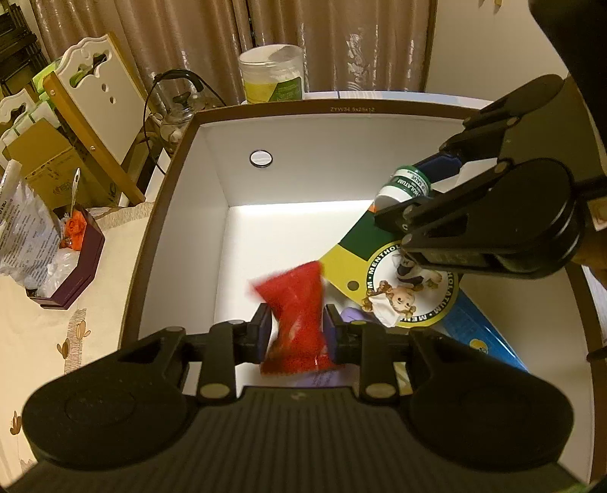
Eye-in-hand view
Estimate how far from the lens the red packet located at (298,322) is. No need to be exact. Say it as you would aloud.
fourteen centimetres

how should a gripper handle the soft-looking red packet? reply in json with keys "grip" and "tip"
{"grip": "gentle pinch from both sides", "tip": "don't squeeze too hard, so it doesn't burst or crush what's inside"}

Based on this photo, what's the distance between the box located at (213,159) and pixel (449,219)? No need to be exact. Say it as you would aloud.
nineteen centimetres

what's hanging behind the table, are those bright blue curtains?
no, the curtains are beige-brown

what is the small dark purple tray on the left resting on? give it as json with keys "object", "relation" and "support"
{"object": "dark purple tray", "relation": "on", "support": "cream tablecloth"}

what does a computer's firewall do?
filters network traffic to block unwanted access

